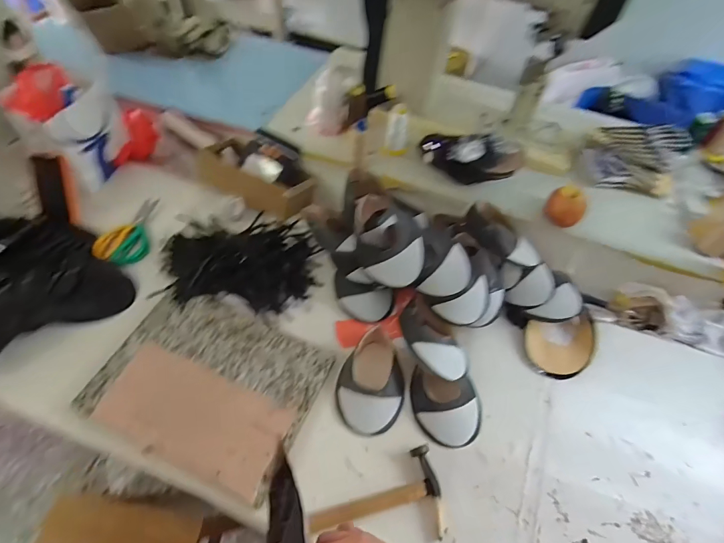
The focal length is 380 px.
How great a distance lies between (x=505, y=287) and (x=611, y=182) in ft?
1.477

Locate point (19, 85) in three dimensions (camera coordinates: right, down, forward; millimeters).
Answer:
(-766, -417, 859)

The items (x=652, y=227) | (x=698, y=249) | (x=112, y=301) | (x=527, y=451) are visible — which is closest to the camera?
(x=527, y=451)

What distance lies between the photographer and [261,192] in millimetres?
966

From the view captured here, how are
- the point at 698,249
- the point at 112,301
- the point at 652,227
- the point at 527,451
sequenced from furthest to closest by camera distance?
1. the point at 652,227
2. the point at 698,249
3. the point at 112,301
4. the point at 527,451

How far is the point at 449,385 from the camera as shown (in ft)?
2.345

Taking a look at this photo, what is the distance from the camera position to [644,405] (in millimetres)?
770

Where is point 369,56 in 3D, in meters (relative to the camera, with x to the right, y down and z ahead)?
(0.020, -0.571, 1.020)

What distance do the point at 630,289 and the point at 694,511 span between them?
45.3 centimetres

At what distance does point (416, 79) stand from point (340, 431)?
86.6 centimetres

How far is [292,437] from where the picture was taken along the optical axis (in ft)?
2.229

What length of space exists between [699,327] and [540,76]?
0.695m

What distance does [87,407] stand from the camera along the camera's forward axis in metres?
0.674

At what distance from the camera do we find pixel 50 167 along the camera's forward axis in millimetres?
915

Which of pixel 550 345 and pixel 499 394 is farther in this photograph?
pixel 550 345

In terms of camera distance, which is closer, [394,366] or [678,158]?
[394,366]

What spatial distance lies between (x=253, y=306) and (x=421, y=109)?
680mm

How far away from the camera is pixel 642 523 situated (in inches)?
25.74

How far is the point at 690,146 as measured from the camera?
100.8 centimetres

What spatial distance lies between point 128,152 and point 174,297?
20.85 inches

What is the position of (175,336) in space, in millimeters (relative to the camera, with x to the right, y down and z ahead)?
(-366, 128, 754)

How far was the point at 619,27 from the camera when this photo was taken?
2.029 meters

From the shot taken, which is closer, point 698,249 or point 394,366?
point 394,366
